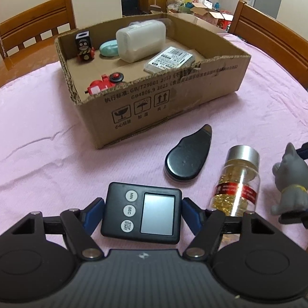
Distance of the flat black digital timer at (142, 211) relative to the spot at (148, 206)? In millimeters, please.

7 millimeters

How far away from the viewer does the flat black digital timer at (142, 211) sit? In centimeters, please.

Roughly 14.3 centimeters from the viewpoint.

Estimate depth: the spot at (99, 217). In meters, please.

0.132 meters or so.

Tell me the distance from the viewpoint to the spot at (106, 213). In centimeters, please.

Depth: 14.0 centimeters.

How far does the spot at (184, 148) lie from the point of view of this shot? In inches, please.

Roughly 7.4 inches from the viewpoint.

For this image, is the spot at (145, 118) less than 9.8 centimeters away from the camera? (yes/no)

No.

